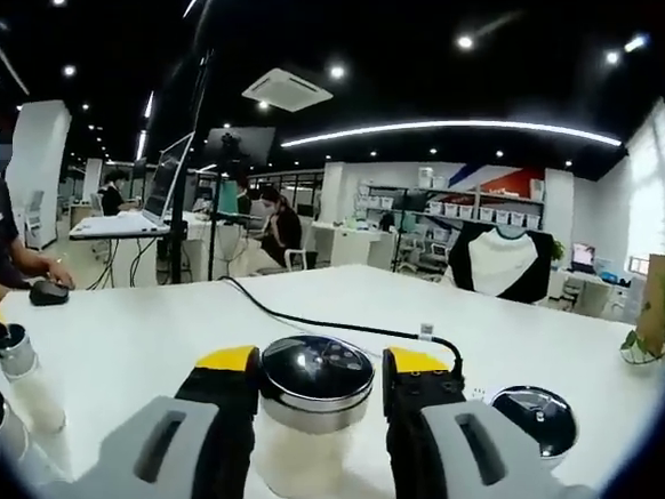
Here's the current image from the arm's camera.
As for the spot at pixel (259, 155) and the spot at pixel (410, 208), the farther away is the spot at pixel (410, 208).
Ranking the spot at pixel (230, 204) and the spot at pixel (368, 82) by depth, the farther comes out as the spot at pixel (368, 82).
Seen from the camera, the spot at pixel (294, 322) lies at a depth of 0.40 meters.
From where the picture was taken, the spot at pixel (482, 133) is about 3.50 meters away.
